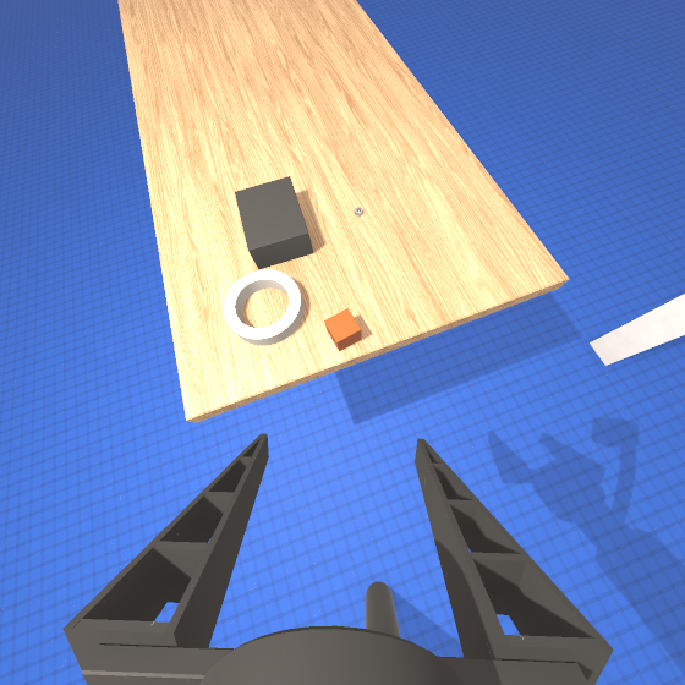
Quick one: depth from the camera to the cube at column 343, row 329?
386 millimetres

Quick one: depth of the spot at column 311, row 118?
589 millimetres

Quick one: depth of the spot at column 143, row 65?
694 millimetres

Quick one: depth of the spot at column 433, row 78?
1981 millimetres

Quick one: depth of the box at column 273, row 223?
440 millimetres

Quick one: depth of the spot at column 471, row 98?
1888 millimetres

